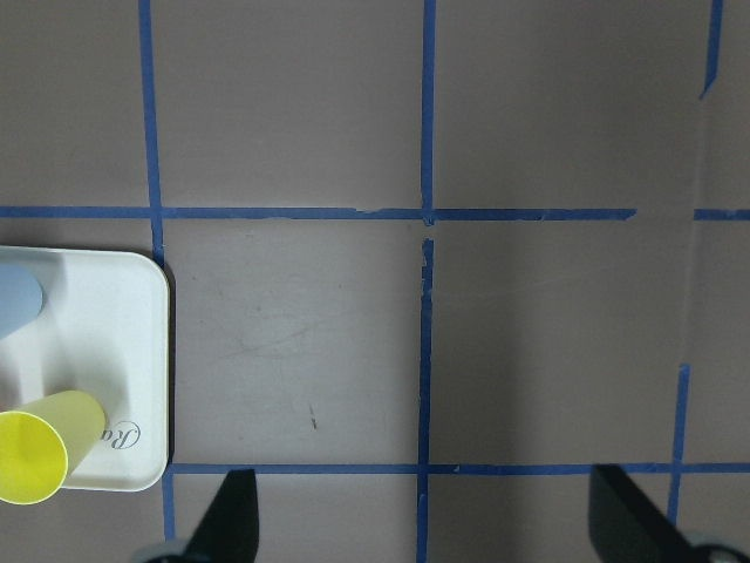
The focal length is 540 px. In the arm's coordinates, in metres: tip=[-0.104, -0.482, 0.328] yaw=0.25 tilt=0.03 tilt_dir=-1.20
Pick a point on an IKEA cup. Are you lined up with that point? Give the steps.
IKEA cup: pixel (38, 469)
Going straight down, the gripper lands at: (391, 298)
Gap right in the image ≈ -0.302 m
Gap up in the image ≈ -0.136 m
Image right, in the arm's axes = (cos(yaw), sin(yaw)) = (cos(0.25), sin(0.25)) = (0.969, 0.247)
Image up, in the arm's axes = (-sin(yaw), cos(yaw)) = (-0.247, 0.969)
Move = gap right × image right + gap up × image up = -0.302 × (0.969, 0.247) + (-0.136) × (-0.247, 0.969) = (-0.259, -0.206) m
Goal = tip + move = (-0.104, -0.482) + (-0.259, -0.206) = (-0.363, -0.688) m
Length of the move = √((-0.259)² + (-0.206)²) = 0.331 m
Lined up (within 0.02 m)? 0.331 ≥ 0.02, so no
